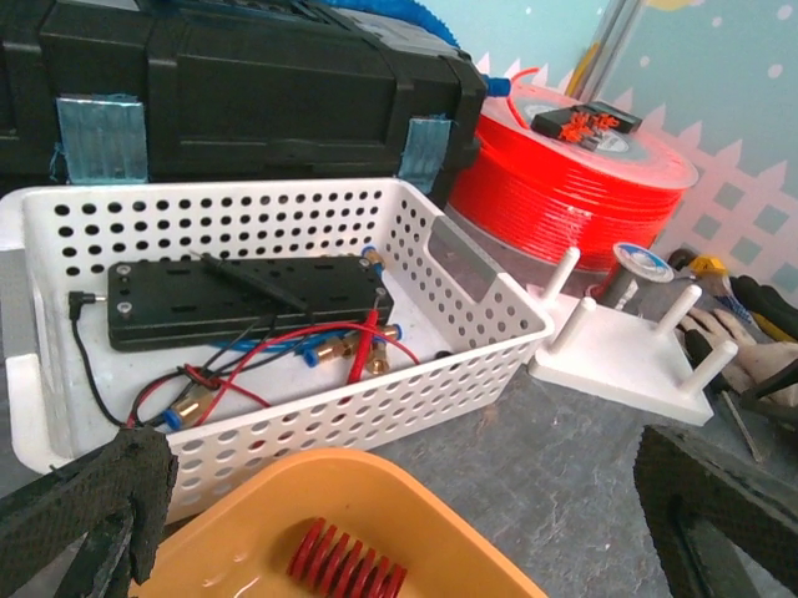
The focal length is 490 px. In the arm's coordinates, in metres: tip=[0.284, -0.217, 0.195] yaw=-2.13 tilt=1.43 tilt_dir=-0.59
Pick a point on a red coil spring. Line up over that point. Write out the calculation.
Red coil spring: pixel (348, 568)
Where the gripper would land: below the picture
Error right in the picture ≈ 0.005 m
Error up in the picture ≈ 0.058 m
Picture right, in the arm's axes = (cos(yaw), sin(yaw)) = (cos(-2.13), sin(-2.13)) = (-0.531, -0.848)
Picture up, in the arm's axes = (-sin(yaw), cos(yaw)) = (0.848, -0.531)
Move = error right × picture right + error up × picture up = 0.005 × (-0.531, -0.848) + 0.058 × (0.848, -0.531) = (0.047, -0.035) m
Goal = tip + move = (0.284, -0.217) + (0.047, -0.035) = (0.331, -0.252) m
Distance to move = √(0.047² + (-0.035)²) = 0.059 m
Lined up already (within 0.02 m)? 0.059 ≥ 0.02, so no
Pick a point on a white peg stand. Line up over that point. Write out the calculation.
White peg stand: pixel (624, 366)
Where the gripper would land: below the picture
Error right in the picture ≈ 0.236 m
Error up in the picture ≈ 0.275 m
Picture right, in the arm's axes = (cos(yaw), sin(yaw)) = (cos(-2.13), sin(-2.13)) = (-0.531, -0.848)
Picture up, in the arm's axes = (-sin(yaw), cos(yaw)) = (0.848, -0.531)
Move = error right × picture right + error up × picture up = 0.236 × (-0.531, -0.848) + 0.275 × (0.848, -0.531) = (0.108, -0.346) m
Goal = tip + move = (0.284, -0.217) + (0.108, -0.346) = (0.392, -0.563) m
Distance to move = √(0.108² + (-0.346)²) = 0.362 m
Lined up already (within 0.02 m)? 0.362 ≥ 0.02, so no
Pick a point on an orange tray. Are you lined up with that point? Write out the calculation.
Orange tray: pixel (412, 500)
Where the gripper would land: below the picture
Error right in the picture ≈ 0.030 m
Error up in the picture ≈ 0.081 m
Picture right, in the arm's axes = (cos(yaw), sin(yaw)) = (cos(-2.13), sin(-2.13)) = (-0.531, -0.848)
Picture up, in the arm's axes = (-sin(yaw), cos(yaw)) = (0.848, -0.531)
Move = error right × picture right + error up × picture up = 0.030 × (-0.531, -0.848) + 0.081 × (0.848, -0.531) = (0.053, -0.068) m
Goal = tip + move = (0.284, -0.217) + (0.053, -0.068) = (0.337, -0.285) m
Distance to move = √(0.053² + (-0.068)²) = 0.086 m
Lined up (within 0.02 m)? 0.086 ≥ 0.02, so no
